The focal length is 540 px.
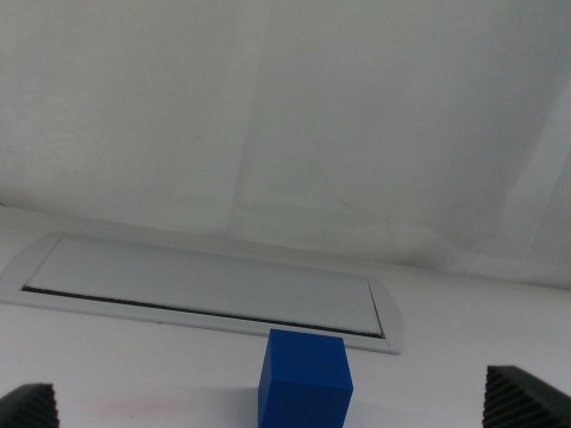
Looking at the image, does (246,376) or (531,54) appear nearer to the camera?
(246,376)

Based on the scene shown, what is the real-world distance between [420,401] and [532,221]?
28.3 centimetres

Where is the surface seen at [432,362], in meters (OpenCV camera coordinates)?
(0.120, 0.121, 0.438)

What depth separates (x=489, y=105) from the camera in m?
0.52

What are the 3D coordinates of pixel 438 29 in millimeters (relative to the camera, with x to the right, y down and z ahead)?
(137, -166, 485)

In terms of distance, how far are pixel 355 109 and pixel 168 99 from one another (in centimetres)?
17.7

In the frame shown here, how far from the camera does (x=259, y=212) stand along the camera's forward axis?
0.56 metres

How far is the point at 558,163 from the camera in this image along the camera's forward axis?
549mm

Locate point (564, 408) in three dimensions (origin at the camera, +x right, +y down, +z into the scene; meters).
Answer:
(0.046, 0.032, 0.088)

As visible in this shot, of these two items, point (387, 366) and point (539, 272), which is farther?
point (539, 272)

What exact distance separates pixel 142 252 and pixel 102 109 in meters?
0.14

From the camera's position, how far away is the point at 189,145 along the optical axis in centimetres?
53.0

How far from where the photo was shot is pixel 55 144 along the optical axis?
0.53 metres

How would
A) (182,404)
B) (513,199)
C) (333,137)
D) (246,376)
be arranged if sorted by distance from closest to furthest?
(182,404) < (246,376) < (333,137) < (513,199)

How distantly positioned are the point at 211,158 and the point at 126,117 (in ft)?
0.29

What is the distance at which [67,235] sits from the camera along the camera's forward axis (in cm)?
51.0

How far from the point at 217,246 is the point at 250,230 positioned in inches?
1.61

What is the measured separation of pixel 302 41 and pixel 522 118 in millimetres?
229

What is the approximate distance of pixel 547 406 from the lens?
9.0 cm

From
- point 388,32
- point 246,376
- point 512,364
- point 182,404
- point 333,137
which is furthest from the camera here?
point 333,137

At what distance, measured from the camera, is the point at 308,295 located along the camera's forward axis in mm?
491

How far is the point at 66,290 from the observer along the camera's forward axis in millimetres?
431

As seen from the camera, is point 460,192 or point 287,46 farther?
point 460,192
